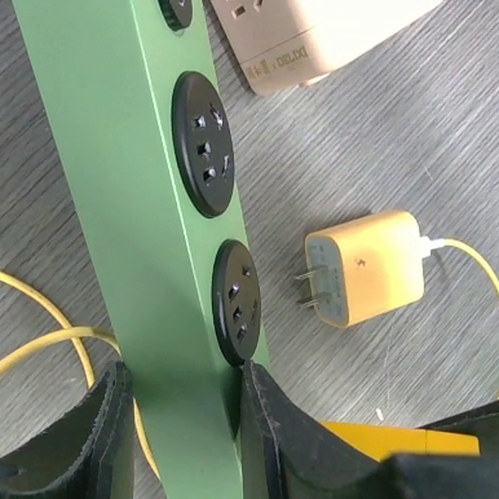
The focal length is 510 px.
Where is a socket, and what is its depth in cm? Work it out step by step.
Position in the image: (202, 136)
Edge pixels: (192, 71), (213, 216)
Size in the image = √((213 - 192)² + (216 - 71)²) = 147 px
True size ≈ 3.5 cm
Depth = focal length · true size / size in the image = 510 · 3.5 / 147 = 12.1 cm
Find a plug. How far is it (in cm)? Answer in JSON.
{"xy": [362, 274], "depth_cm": 21.2}
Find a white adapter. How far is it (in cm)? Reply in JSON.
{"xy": [291, 42], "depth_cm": 16.1}
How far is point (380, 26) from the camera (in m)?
0.16
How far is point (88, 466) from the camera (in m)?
0.08
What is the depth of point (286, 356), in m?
0.24
